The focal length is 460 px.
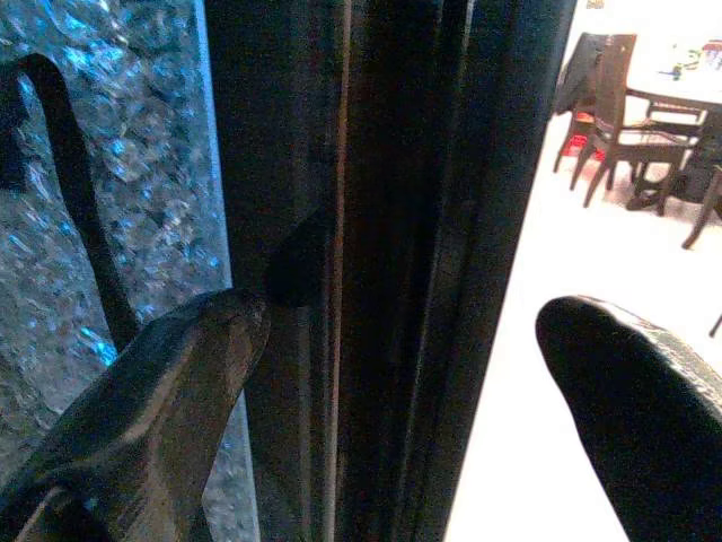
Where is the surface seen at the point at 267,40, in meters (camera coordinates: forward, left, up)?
(0.081, 0.017, 0.041)

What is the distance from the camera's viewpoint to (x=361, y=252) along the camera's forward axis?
0.119 meters

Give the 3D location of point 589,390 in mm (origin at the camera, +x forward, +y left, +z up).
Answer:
(84, -42, -22)

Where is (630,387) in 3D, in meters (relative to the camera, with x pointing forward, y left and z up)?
(0.073, -0.043, -0.019)

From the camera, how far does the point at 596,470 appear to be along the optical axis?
0.082 m

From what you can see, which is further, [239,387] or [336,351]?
[336,351]

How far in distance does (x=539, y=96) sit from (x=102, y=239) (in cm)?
10.3

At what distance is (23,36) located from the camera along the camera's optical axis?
8.9cm

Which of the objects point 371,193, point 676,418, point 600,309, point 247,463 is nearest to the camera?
point 676,418

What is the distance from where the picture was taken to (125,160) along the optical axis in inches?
3.85

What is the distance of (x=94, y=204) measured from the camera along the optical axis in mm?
102

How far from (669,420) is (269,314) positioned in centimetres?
7.9

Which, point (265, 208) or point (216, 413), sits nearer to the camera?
point (216, 413)

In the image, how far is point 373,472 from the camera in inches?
6.41

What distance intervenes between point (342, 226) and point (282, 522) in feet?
0.356

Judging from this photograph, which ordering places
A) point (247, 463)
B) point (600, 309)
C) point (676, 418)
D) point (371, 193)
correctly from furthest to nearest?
point (247, 463) → point (371, 193) → point (600, 309) → point (676, 418)

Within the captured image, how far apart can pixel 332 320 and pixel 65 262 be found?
6.9cm

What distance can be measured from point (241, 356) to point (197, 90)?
0.172 ft

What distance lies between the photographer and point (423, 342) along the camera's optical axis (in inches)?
5.27

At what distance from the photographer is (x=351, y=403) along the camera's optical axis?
0.145 meters

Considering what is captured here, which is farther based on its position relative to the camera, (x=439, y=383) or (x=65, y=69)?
(x=439, y=383)

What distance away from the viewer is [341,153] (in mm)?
94
